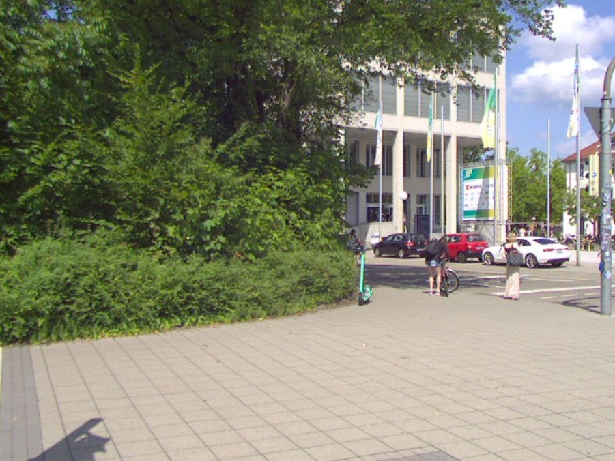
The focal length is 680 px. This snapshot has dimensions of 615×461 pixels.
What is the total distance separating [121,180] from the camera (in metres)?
10.2

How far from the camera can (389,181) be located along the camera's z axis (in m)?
58.7

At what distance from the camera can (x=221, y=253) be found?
1214 centimetres

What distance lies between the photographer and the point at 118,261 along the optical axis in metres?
9.28

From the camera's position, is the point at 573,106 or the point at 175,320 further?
the point at 573,106

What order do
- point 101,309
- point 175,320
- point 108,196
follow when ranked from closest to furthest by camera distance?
point 101,309
point 175,320
point 108,196

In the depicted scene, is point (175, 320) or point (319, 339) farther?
point (175, 320)

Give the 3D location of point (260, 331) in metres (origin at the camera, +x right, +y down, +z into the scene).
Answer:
(-0.66, 1.34, 9.39)

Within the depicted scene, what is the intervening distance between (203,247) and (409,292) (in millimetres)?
7681

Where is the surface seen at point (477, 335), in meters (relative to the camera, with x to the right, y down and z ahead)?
(2.40, 1.42, 9.55)

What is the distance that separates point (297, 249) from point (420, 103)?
140ft

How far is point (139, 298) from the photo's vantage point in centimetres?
943

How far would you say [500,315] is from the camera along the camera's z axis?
12.1 meters

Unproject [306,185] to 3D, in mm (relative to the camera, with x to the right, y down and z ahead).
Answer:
(-19, -1056, 16497)

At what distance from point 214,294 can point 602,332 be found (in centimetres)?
591

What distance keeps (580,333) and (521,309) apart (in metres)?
3.25

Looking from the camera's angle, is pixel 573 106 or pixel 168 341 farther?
pixel 573 106

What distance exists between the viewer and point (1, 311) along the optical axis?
838cm

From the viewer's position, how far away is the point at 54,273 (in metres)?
8.56

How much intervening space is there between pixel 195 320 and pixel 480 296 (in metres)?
9.02

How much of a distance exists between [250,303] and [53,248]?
321 centimetres

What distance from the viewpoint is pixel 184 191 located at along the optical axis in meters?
10.4

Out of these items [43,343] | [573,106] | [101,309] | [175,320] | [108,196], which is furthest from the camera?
[573,106]
